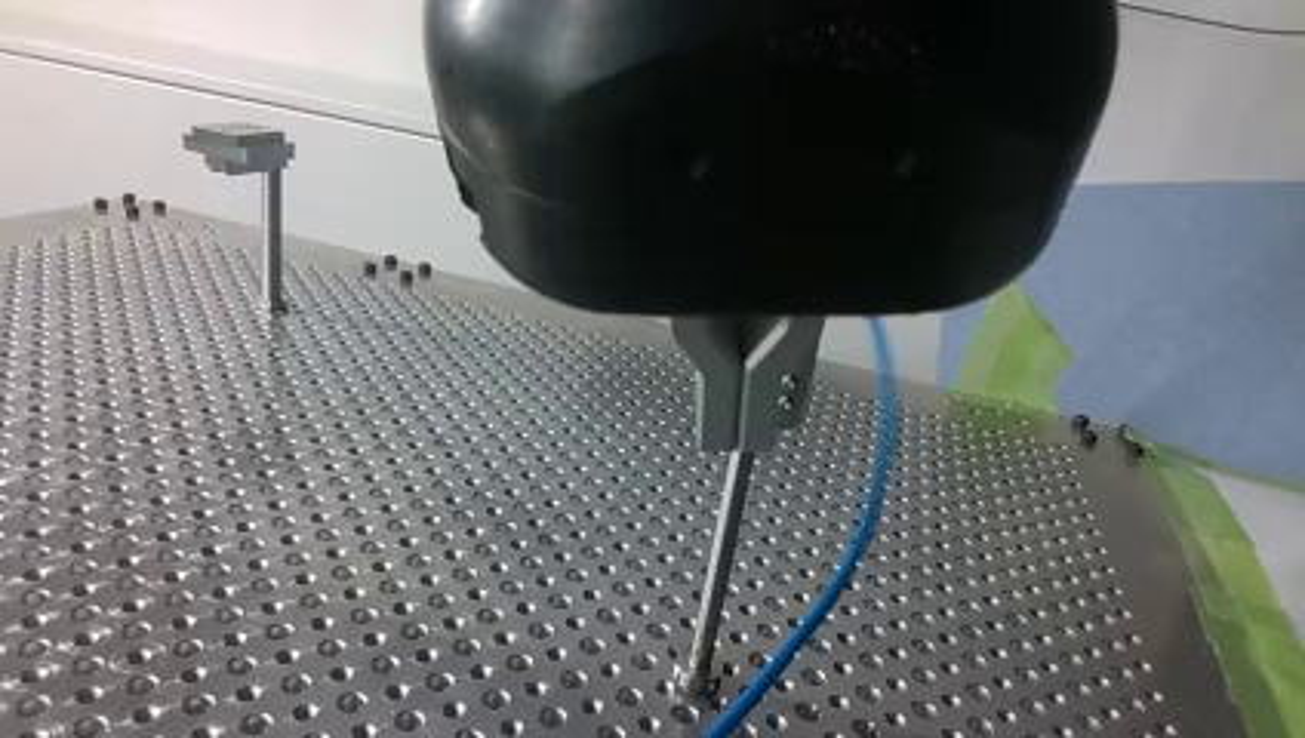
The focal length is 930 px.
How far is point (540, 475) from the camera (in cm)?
45.6
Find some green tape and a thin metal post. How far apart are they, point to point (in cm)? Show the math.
Green tape: at (1017, 358), depth ≈ 68.5 cm
Thin metal post: at (700, 684), depth ≈ 32.6 cm
Gap in the image plane ≈ 27.8 cm
Depth gap = 68.5 − 32.6 = 35.9 cm
Straight-line distance = √(gap in the image plane² + depth gap²) = √(27.8² + 35.9²) = 45.4 cm
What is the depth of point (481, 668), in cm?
32.2
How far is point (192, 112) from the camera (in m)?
1.27
